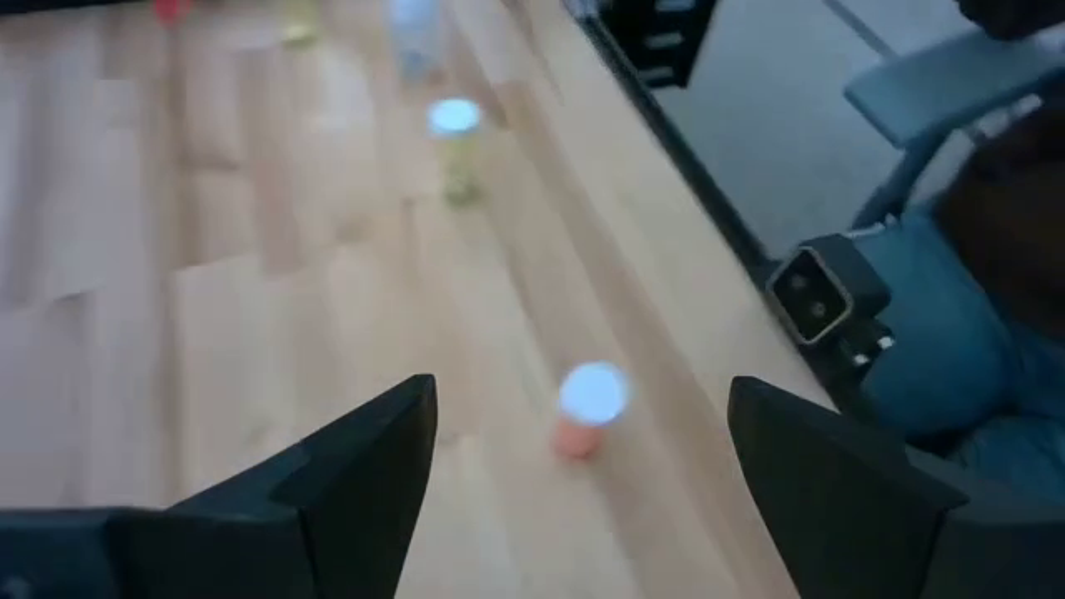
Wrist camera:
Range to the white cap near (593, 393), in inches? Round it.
9
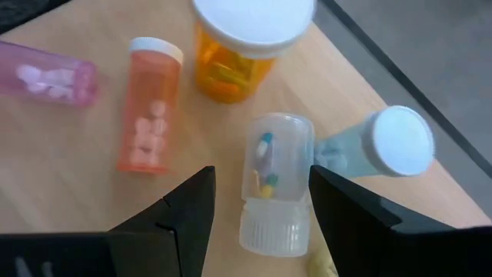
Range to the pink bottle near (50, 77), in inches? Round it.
5
